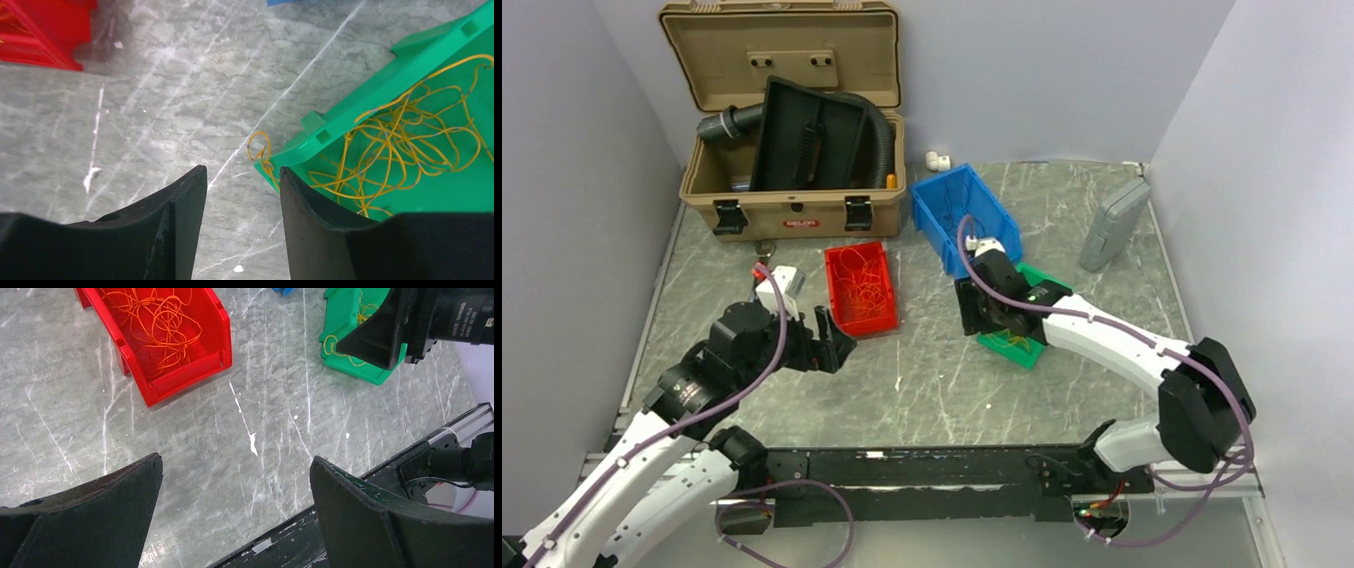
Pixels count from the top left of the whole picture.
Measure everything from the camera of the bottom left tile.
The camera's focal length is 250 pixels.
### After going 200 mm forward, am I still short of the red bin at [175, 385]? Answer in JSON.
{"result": false}

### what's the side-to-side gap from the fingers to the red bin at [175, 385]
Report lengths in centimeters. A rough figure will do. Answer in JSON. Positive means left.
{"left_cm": 8}

